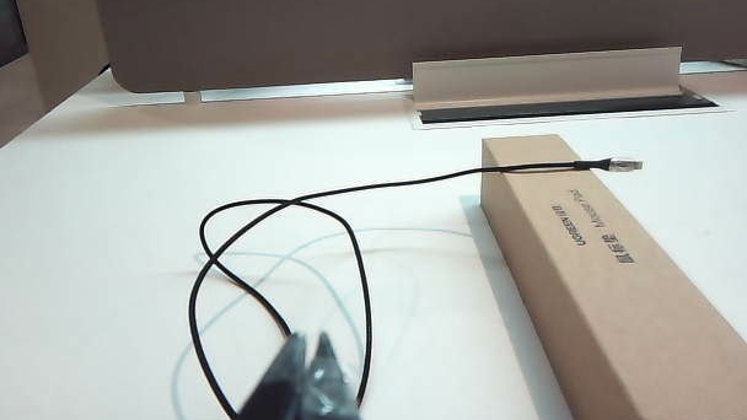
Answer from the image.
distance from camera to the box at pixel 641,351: 0.251 m
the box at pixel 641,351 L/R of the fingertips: Right
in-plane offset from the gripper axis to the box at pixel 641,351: 0.132 m right, 0.128 m down
